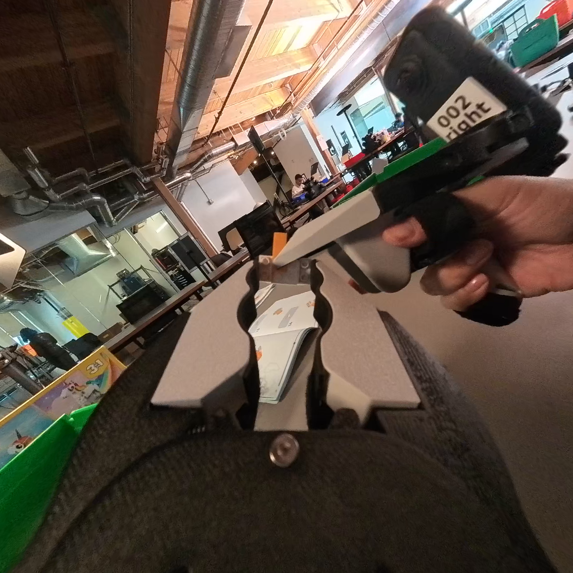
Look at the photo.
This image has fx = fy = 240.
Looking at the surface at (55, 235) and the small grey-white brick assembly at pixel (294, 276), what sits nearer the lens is the small grey-white brick assembly at pixel (294, 276).
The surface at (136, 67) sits 2.77 m from the camera.
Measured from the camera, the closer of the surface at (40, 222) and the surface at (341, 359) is the surface at (341, 359).
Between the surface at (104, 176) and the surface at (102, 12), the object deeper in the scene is the surface at (104, 176).
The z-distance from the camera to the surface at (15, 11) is 2.08 m.
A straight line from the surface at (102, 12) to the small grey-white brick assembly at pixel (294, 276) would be 4.05 m long.
